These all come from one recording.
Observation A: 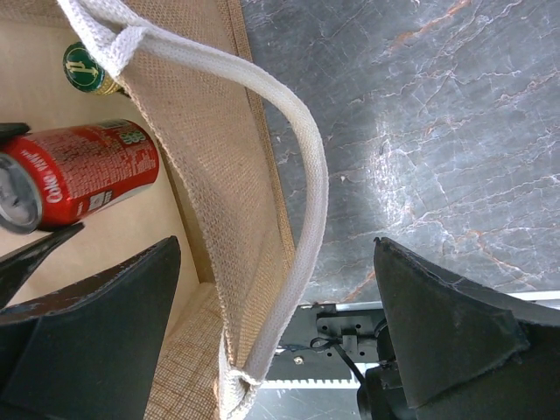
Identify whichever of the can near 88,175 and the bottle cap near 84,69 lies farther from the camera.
can

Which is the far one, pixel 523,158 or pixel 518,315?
pixel 523,158

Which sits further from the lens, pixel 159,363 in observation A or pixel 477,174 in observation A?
pixel 477,174 in observation A

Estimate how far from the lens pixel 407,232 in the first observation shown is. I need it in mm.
366

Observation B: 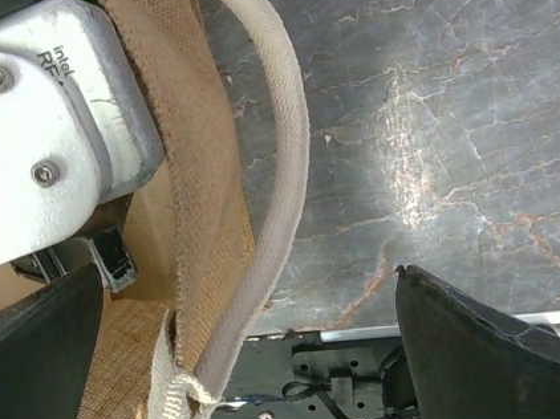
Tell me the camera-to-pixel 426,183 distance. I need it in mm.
365

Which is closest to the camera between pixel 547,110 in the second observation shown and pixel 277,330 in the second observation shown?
pixel 547,110 in the second observation shown

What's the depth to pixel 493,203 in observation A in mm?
340

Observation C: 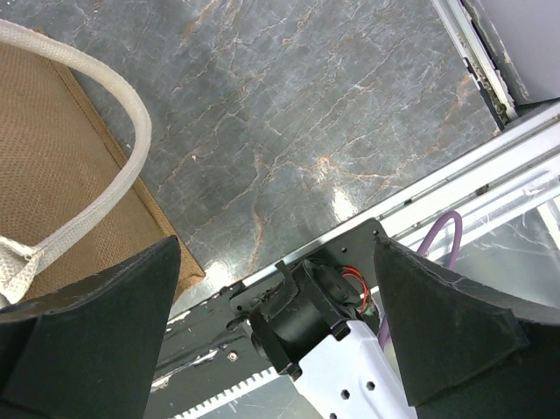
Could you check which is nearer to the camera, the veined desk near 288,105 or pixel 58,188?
pixel 58,188

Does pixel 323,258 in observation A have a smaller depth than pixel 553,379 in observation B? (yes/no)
No

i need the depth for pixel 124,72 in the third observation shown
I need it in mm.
384

